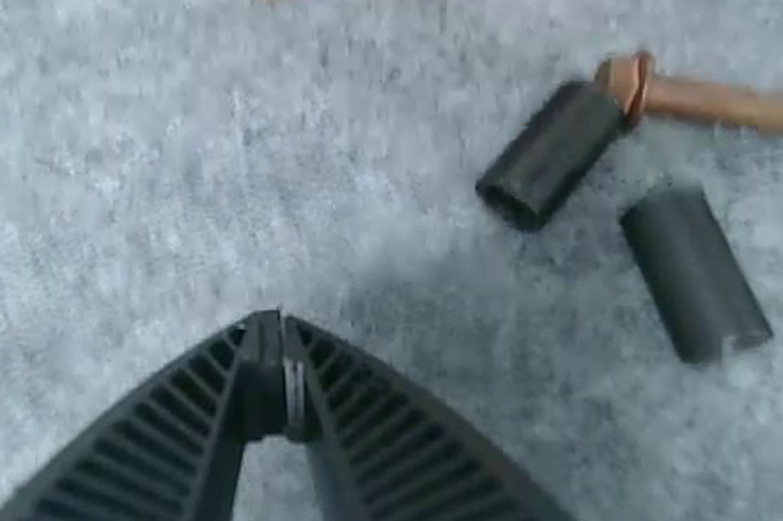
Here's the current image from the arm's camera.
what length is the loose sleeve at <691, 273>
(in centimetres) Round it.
Best guess, 4 centimetres.
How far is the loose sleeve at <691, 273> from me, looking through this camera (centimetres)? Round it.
Maybe 16 centimetres.
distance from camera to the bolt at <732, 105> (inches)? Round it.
Maybe 7 inches.
